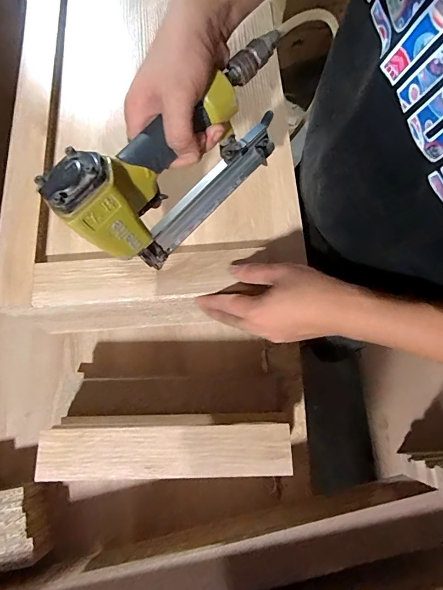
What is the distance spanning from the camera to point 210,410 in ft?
1.622

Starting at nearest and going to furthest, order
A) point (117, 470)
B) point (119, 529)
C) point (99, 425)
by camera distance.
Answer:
1. point (117, 470)
2. point (99, 425)
3. point (119, 529)

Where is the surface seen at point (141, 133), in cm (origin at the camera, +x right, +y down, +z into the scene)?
(-7.4, -14.8, 33.3)

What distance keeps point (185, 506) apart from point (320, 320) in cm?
37.7

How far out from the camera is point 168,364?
578mm

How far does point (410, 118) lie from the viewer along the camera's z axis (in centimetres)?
26.6

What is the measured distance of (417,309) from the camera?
343 mm

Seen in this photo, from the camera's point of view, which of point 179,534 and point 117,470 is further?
point 179,534

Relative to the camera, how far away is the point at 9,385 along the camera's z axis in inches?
22.61

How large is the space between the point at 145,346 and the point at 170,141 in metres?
0.365

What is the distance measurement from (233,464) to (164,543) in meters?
0.167

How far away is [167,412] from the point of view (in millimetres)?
490

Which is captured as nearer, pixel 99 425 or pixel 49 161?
pixel 99 425

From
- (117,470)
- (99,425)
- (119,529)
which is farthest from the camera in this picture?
(119,529)

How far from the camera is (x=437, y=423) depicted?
1.428 meters

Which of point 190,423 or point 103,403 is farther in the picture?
point 103,403

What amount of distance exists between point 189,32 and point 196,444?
411 millimetres

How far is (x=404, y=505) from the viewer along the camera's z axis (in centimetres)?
42.7

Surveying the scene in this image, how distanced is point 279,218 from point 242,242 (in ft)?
0.207

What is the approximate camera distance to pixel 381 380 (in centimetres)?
133.5

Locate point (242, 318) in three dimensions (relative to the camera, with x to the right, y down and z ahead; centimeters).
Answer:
(2.4, 2.6, 41.3)

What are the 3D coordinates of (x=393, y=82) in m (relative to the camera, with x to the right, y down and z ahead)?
(0.127, -0.157, 0.268)

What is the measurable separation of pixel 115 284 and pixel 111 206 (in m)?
0.154
